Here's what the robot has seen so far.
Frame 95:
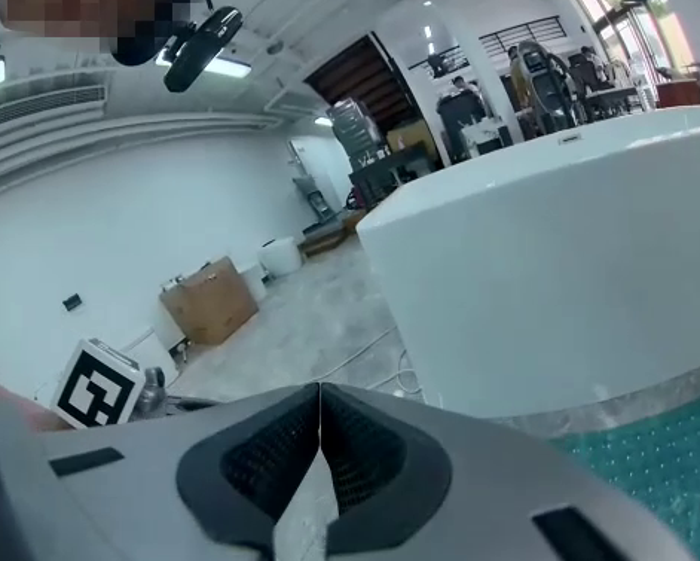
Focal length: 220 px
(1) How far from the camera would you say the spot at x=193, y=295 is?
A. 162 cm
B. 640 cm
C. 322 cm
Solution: A
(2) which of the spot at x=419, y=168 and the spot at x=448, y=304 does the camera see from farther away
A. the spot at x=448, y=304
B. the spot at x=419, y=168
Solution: B
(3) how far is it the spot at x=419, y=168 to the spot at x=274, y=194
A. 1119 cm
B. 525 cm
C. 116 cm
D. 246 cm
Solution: D
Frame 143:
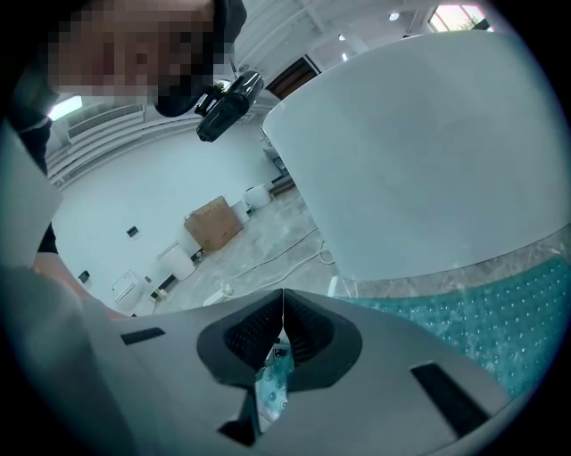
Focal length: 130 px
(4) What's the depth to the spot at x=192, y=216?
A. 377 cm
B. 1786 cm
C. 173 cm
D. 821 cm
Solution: C
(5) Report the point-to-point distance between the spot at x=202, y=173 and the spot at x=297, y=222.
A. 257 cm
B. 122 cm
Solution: A
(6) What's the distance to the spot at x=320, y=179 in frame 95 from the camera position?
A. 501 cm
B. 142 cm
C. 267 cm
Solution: A
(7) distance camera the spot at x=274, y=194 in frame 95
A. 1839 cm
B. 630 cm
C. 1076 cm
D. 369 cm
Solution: D
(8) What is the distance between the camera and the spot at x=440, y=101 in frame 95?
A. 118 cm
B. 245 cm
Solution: B
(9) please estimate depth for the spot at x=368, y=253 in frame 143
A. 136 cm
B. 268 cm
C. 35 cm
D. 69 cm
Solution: C
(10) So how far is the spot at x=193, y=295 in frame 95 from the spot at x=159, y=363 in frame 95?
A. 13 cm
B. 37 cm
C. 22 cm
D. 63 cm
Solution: D
